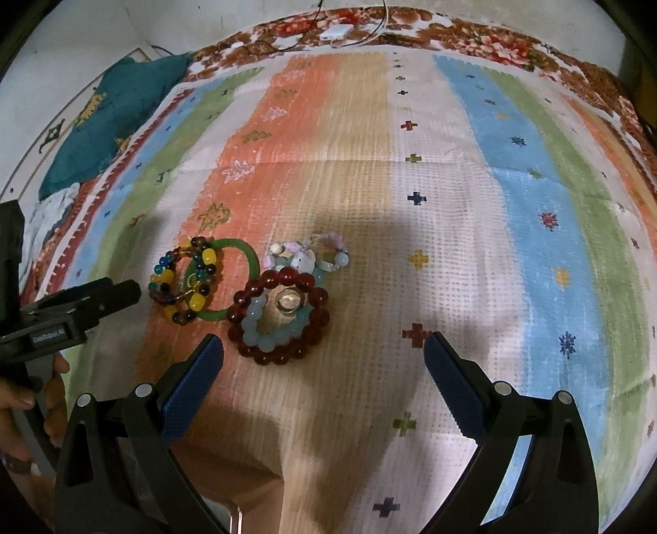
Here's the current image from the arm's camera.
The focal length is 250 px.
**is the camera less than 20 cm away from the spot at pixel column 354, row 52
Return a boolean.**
False

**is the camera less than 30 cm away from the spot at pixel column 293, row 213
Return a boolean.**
True

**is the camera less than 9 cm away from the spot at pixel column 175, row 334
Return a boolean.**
False

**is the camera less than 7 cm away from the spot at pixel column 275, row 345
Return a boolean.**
False

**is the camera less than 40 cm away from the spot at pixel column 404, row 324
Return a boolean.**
True

